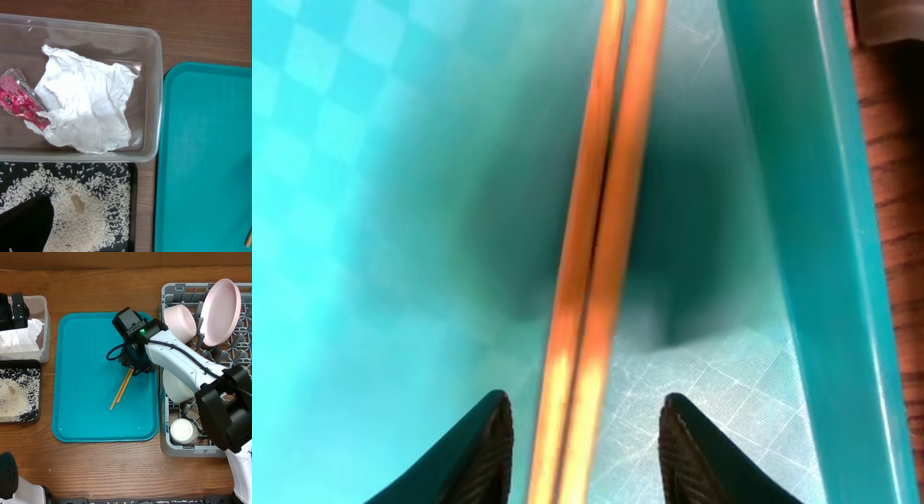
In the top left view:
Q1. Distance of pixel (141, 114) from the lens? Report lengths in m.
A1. 0.404 m

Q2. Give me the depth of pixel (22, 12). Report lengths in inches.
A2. 17.0 in

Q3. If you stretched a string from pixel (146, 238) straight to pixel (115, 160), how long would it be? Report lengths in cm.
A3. 16.2 cm

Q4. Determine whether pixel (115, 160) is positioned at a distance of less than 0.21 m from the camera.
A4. no

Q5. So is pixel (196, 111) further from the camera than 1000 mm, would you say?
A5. no

